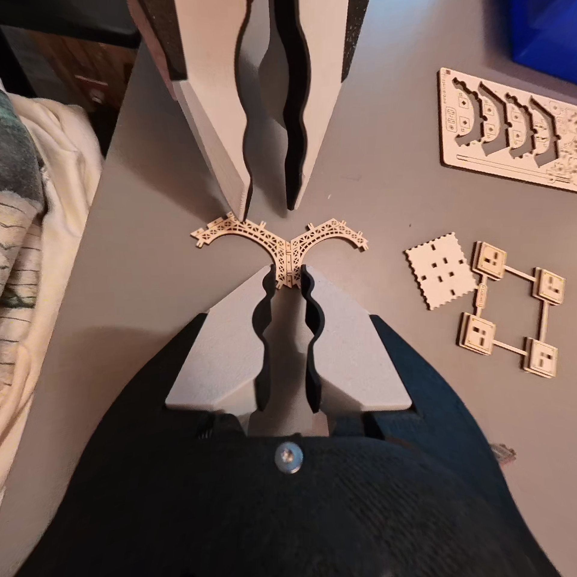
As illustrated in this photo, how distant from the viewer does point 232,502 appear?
44mm

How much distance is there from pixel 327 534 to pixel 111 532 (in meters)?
0.04

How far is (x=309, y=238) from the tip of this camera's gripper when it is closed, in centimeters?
2.5

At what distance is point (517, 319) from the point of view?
0.19 m

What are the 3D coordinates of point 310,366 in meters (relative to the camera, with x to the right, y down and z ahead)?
(0.007, 0.025, 0.077)

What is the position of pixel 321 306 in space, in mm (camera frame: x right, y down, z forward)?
(14, 8, 103)

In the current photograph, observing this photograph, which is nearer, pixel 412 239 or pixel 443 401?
pixel 443 401

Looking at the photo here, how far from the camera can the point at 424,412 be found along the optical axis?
62 mm

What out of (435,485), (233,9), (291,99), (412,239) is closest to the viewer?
(435,485)

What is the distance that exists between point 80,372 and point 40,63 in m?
1.10

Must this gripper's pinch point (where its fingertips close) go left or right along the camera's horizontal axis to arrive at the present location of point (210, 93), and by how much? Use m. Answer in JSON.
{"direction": "left", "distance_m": 0.029}

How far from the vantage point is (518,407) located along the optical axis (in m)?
0.18

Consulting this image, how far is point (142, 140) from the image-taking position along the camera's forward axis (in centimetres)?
15.0

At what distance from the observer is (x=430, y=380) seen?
2.76 inches

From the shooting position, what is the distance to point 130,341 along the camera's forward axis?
0.442 feet

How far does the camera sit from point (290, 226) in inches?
6.42

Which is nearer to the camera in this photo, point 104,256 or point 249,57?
point 104,256

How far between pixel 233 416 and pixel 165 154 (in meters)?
0.16

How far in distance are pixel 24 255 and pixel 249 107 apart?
179mm

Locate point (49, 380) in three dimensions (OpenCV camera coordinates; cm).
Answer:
(-12.3, 4.7, 12.4)

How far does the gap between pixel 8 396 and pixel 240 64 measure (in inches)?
10.23

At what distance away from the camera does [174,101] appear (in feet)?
0.52

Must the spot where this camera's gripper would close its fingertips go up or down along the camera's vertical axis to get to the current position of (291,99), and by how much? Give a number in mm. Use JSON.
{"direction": "up", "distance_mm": 78}

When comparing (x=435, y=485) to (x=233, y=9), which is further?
(x=233, y=9)

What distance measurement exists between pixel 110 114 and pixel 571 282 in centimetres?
44.0

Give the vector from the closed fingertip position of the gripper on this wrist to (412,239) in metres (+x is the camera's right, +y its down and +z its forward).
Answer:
(0.092, -0.022, 0.028)

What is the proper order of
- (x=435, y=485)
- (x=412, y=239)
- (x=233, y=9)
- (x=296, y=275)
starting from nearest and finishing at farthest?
(x=435, y=485) < (x=233, y=9) < (x=296, y=275) < (x=412, y=239)
